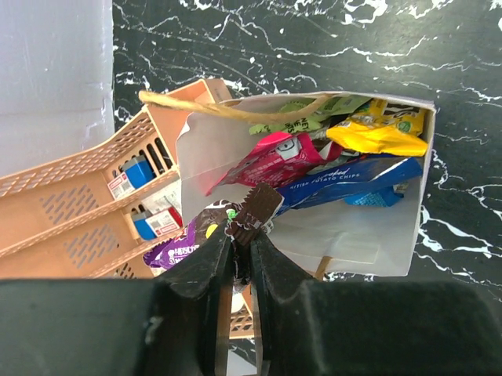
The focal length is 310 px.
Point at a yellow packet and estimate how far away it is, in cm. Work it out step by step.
Pixel: (382, 127)
Endpoints: (340, 123), (422, 130)
Apparent size = √((422 − 340)² + (130 − 123)²) = 82 px
True size ≈ 5.3 cm
Depth = focal length × true size / apparent size = 310 × 5.3 / 82 = 20.0 cm
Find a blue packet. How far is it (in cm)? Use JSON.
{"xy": [366, 174], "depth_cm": 18.4}
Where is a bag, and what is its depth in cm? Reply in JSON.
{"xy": [366, 239], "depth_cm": 20.0}
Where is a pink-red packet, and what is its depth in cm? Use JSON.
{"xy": [283, 156], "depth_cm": 21.5}
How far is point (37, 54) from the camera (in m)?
0.43
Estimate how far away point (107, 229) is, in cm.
54.7
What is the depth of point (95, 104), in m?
0.53
